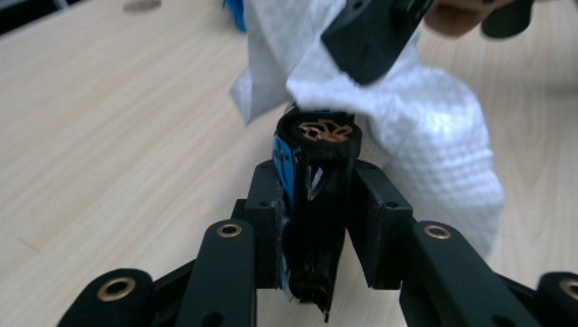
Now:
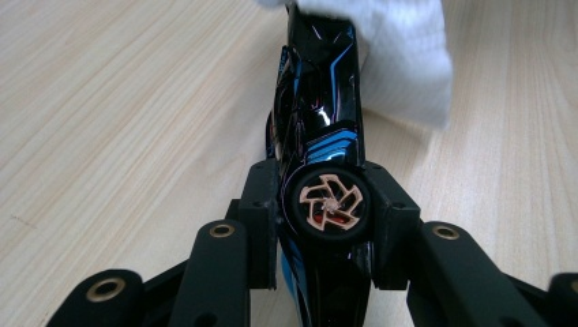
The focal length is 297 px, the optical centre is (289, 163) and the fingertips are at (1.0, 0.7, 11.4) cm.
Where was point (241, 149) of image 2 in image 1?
[233, 194]
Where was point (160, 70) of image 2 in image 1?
[170, 119]
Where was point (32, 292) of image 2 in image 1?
[27, 311]
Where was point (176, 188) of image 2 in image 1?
[171, 226]
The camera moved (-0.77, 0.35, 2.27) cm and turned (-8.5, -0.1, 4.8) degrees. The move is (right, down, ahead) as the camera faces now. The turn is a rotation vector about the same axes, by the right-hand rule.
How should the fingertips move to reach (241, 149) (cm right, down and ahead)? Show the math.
Same point in image 1: (233, 194)
Lens distortion: small
Without the rotation = (233, 194) rotated by (8.5, 0.1, -4.8) degrees = (235, 154)
Parallax in x = 235 − 241 = -6 px, too small to triangulate
Depth ≈ 17.0 cm
Right of the camera = (x − centre x) × depth ÷ focal length = (241 − 289) × 17.0 ÷ 297 = -2.7 cm
Down from the camera = (y − centre y) × depth ÷ focal length = (149 − 163) × 17.0 ÷ 297 = -0.8 cm
Offset = (right, down, depth) − fingertips = (-2.7, -0.8, 17.0) − (1.0, 0.7, 11.4) = (-3.7, -1.5, 5.6) cm
Between the fingers? no
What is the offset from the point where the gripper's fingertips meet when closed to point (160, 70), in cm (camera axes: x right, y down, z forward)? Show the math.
Same point in image 1: (170, 119)
Lens distortion: small
Without the rotation = (170, 119) rotated by (8.5, 0.1, -4.8) degrees = (162, 83)
Parallax in y = 83 − 70 = 13 px
Pixels from centre = 83 − 163 = -80 px
Depth = (focal length × move down − pixels from centre × move ahead) ÷ parallax = (297 × 0.35 − (-80) × 2.27) ÷ 13 = (103.95 − (-181.6)) ÷ 13 = 285.55 ÷ 13 = 22.0 cm
Right of the camera = (x − centre x) × depth ÷ focal length = (160 − 289) × 22.0 ÷ 297 = -9.6 cm
Down from the camera = (y − centre y) × depth ÷ focal length = (70 − 163) × 22.0 ÷ 297 = -6.9 cm
Offset = (right, down, depth) − fingertips = (-9.6, -6.9, 22.0) − (1.0, 0.7, 11.4) = (-10.6, -7.6, 10.6) cm
Between the fingers? no
